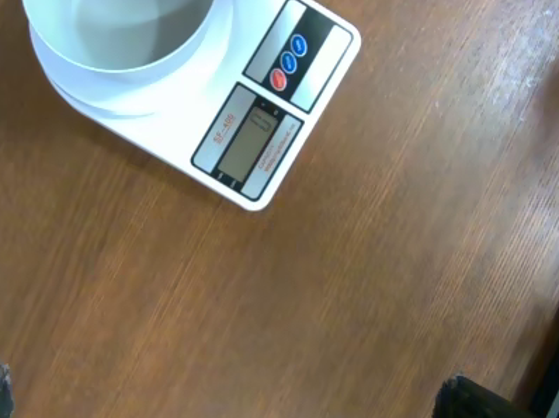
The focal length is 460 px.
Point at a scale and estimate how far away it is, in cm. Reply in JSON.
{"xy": [221, 118], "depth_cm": 32.1}
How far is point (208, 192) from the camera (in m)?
0.340
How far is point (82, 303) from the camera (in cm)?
33.9
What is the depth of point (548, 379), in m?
0.311
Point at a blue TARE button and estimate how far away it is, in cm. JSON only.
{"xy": [299, 44], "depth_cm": 32.5}
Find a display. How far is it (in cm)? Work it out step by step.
Pixel: (259, 125)
Edge pixels: (229, 174), (267, 112)
Size in the image = √((267 - 229)² + (174 - 112)²) = 73 px
True size ≈ 5.2 cm
Depth = focal length · true size / size in the image = 460 · 5.2 / 73 = 32.8 cm
